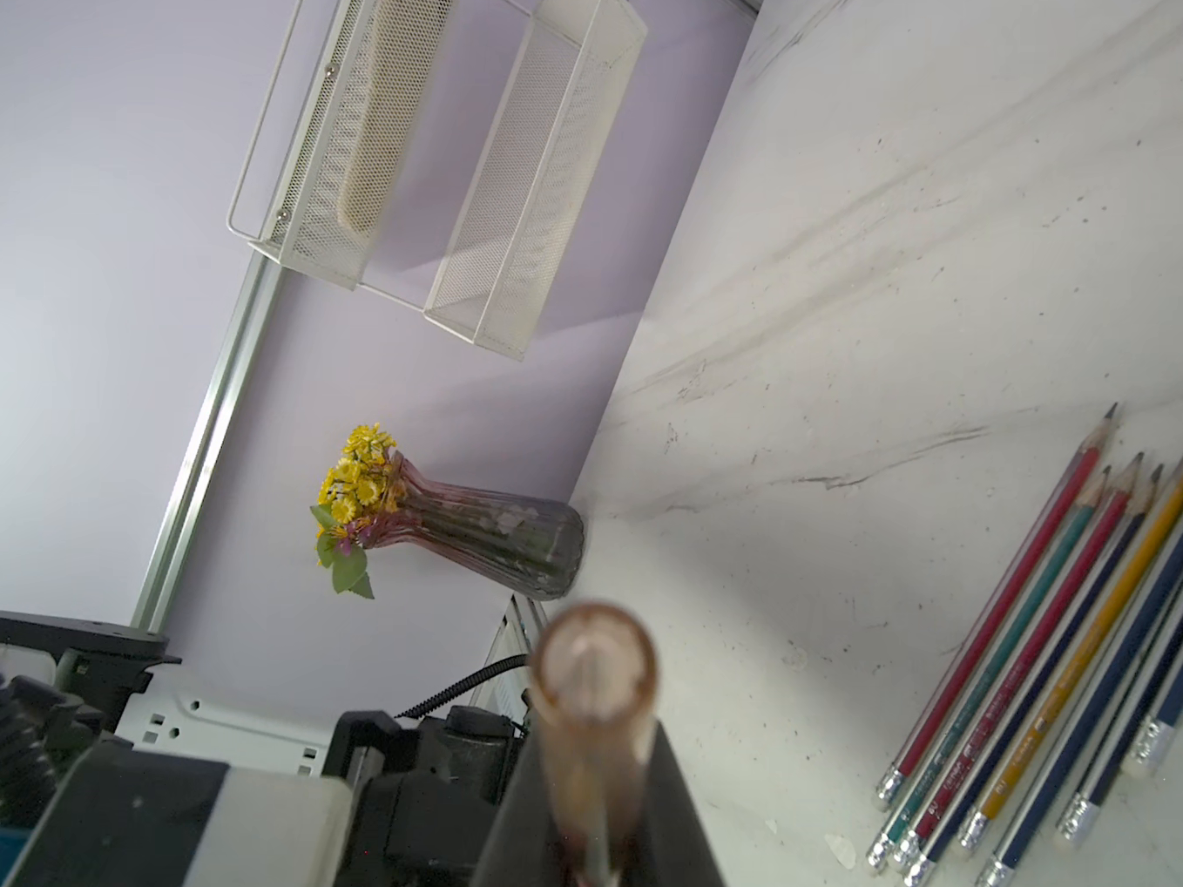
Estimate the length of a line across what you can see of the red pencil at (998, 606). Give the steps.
Physical size ≈ 18.7 cm
Edges: (881, 806), (1117, 407)
Apparent size = sqrt((1117 - 881)^2 + (806 - 407)^2) = 464 px
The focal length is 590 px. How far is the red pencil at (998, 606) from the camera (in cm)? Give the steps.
Depth = focal length * physical size / apparent size = 590 * 18.7 / 464 = 23.8 cm
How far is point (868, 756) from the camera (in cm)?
28.0
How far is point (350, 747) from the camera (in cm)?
18.3
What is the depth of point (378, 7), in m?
0.468
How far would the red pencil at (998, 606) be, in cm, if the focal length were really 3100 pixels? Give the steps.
Depth = focal length * physical size / apparent size = 3100 * 18.7 / 464 = 124.9 cm
